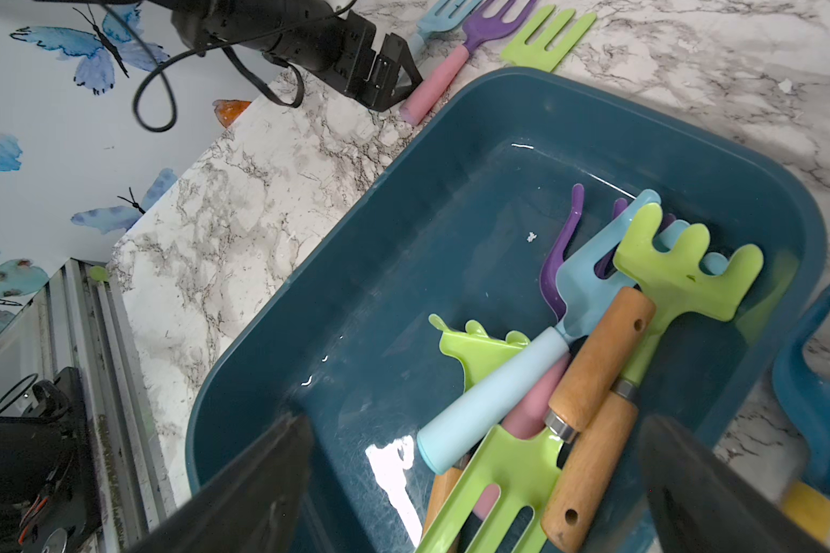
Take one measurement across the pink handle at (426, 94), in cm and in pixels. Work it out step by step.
Physical span ≈ 10.4 cm
Endpoints: (405, 120), (465, 48)
Span in the image = √((465 - 405)² + (120 - 48)²) = 94 px
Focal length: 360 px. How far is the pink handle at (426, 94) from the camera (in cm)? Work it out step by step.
Depth = focal length × physical span / span in the image = 360 × 10.4 / 94 = 39.8 cm
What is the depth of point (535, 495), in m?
0.20
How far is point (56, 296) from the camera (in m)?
0.51
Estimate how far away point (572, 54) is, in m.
0.36
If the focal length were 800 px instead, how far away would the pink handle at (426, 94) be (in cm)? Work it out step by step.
Depth = focal length × physical span / span in the image = 800 × 10.4 / 94 = 88.5 cm
